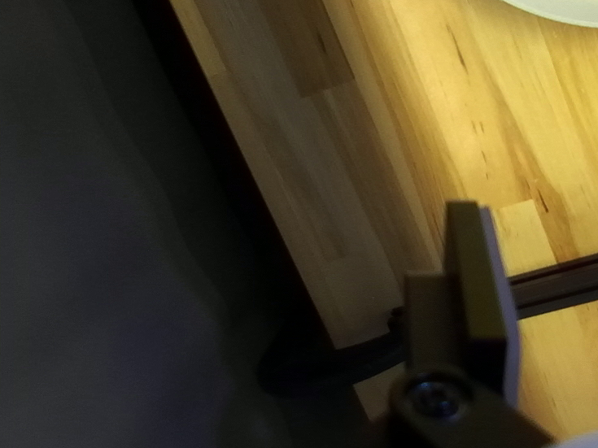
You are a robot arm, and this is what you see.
**If I'm looking through this camera, how far away is the surface at <262, 423>, in centimetres? Round it.**
60

**What depth does the camera see the surface at <24, 366> at, in centimetres? Round it.**
44

**At what distance from the camera does the surface at <470, 16> appear, in centimetres? Round it.**
46

**which of the surface at <109, 222> and the surface at <71, 380> does the camera see from farther away**
surface at <109, 222>

